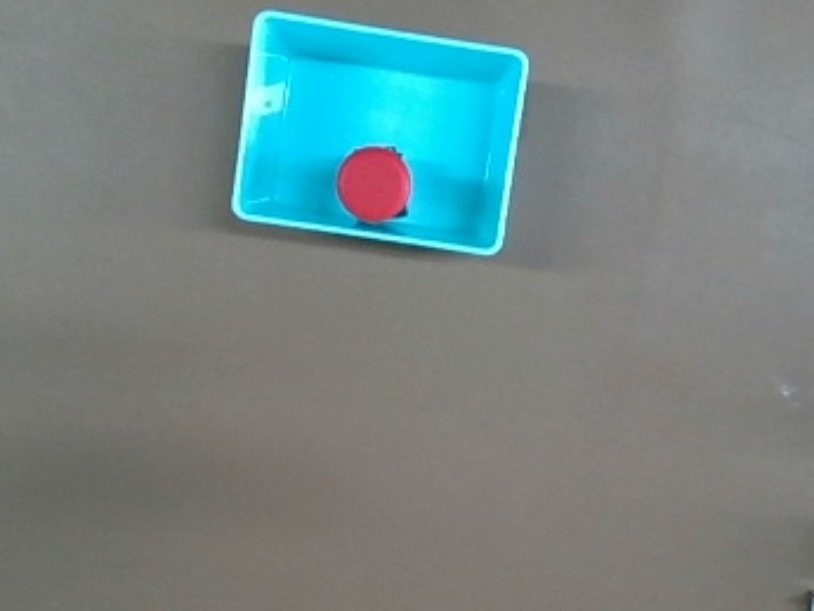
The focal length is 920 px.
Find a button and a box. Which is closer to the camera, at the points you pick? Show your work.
Button: at (373, 185), depth ≈ 46.7 cm
Box: at (482, 140), depth ≈ 54.5 cm
Comparison: 46.7 < 54.5
Closer to the camera: button
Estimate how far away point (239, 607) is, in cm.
57.6
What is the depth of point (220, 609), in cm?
57.6
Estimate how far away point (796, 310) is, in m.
0.565
